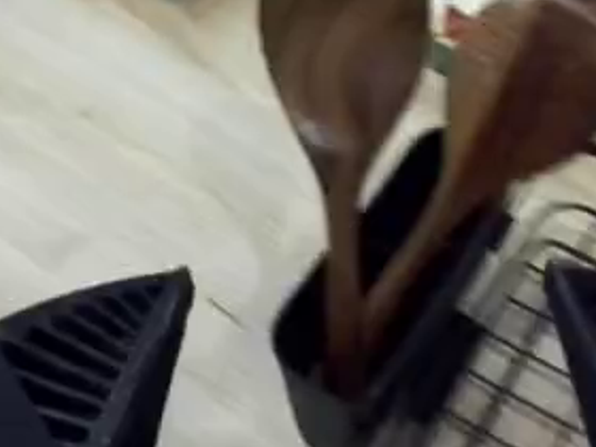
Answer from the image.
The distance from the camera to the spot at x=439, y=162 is 393 mm.
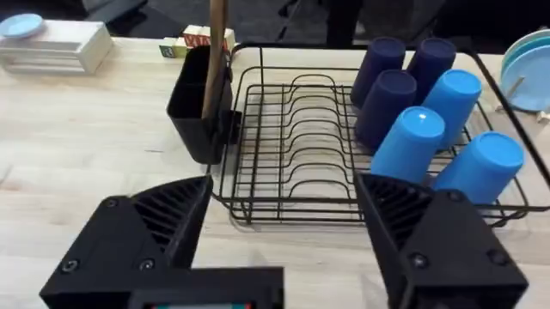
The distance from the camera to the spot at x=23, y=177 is 479 mm.
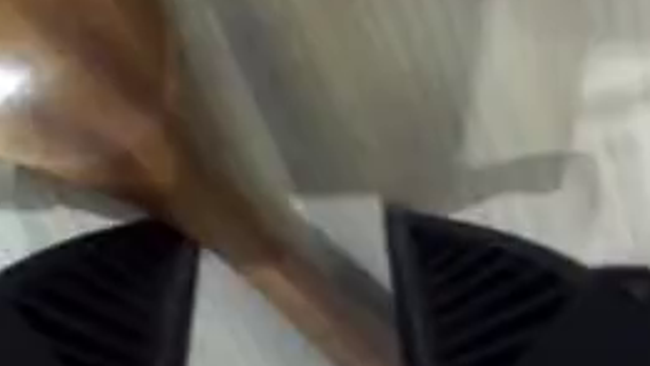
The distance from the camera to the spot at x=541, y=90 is 191 mm.
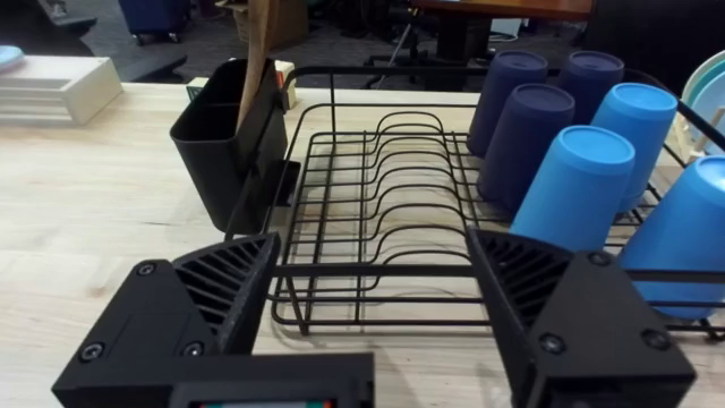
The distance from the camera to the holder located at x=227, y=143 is 289 mm.
